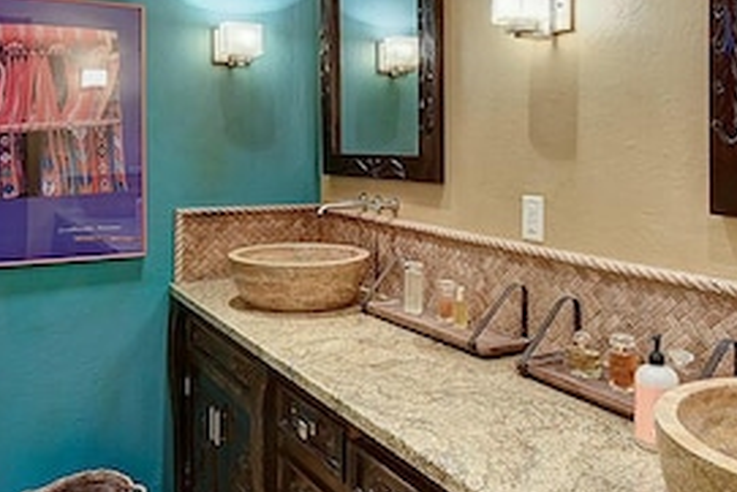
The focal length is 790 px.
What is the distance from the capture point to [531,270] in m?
2.01

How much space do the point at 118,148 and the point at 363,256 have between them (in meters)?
0.99

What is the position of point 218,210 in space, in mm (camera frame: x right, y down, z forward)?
(-566, -134, 3096)

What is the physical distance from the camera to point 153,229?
300 centimetres

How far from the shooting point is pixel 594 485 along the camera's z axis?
47.4 inches

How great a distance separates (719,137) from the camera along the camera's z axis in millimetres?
1423

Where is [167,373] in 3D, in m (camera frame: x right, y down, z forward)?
(-0.76, 0.49, 3.07)

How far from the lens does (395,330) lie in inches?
90.1

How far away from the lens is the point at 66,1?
278 cm

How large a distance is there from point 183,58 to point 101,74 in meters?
0.31

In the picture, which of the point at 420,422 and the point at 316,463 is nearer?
the point at 420,422

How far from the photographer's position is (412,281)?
2.41 m

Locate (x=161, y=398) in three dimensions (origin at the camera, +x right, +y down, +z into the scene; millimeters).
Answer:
(-778, 584, 3065)

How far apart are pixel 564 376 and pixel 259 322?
1.03 m

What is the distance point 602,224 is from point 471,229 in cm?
55

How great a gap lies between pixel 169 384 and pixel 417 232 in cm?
121

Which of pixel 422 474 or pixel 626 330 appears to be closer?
pixel 422 474

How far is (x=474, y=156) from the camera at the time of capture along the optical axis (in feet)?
7.30

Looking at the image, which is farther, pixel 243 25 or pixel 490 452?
pixel 243 25

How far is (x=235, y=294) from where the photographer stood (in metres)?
2.82

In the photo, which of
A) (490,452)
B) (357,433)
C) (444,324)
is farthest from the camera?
(444,324)

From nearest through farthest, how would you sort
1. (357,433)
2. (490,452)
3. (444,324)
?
(490,452)
(357,433)
(444,324)

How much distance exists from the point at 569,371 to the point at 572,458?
1.43ft
